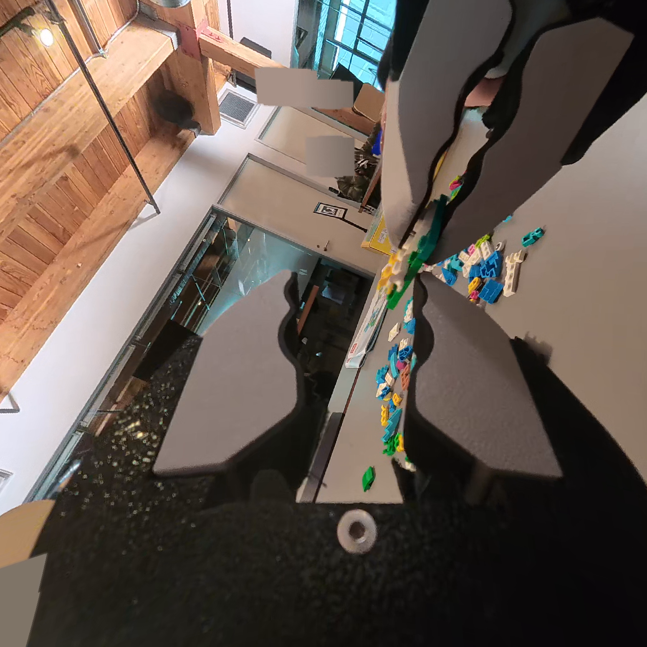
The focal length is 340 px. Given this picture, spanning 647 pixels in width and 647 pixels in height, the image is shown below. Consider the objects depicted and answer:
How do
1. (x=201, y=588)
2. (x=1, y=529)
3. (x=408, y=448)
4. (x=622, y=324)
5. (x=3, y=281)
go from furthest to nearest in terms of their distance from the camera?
(x=3, y=281)
(x=1, y=529)
(x=622, y=324)
(x=408, y=448)
(x=201, y=588)

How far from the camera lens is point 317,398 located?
5.672 ft

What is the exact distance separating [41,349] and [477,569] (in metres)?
4.56

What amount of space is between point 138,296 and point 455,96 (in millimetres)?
4366

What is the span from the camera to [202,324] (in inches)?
161.07

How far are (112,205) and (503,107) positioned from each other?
4.80 m

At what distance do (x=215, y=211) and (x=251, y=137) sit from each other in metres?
1.27

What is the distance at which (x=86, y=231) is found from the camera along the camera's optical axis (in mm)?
3905

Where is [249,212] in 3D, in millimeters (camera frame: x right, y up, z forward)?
(-948, 1514, 4448)

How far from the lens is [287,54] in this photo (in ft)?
14.57

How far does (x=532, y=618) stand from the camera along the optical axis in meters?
0.04

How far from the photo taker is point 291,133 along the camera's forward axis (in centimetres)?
482.8

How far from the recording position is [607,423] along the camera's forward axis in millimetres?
122

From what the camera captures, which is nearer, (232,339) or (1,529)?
(232,339)

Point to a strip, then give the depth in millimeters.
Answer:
(391,430), 315 millimeters

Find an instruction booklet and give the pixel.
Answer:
(364, 332)

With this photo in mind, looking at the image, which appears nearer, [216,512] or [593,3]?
[216,512]

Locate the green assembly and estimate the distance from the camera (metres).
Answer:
(424, 244), 0.114 metres

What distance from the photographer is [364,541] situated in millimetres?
55

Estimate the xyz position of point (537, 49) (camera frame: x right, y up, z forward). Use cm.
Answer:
(6.7, 8.7, 9.3)
